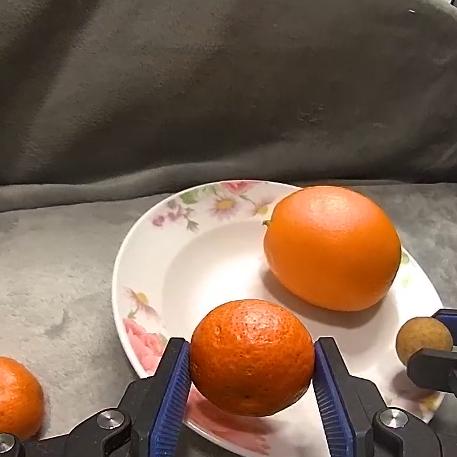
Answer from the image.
Would the large orange at (x=332, y=246) make it through a 40 mm-wide passage? no
How far from the camera would you say the floral plate is, in mm? Reply in plain English. 203 mm from the camera.
Give me the range from the camera to the grey blanket at (x=71, y=42). (Unit: mm) Reply in plain English. The grey blanket at (x=71, y=42) sits about 173 mm away.
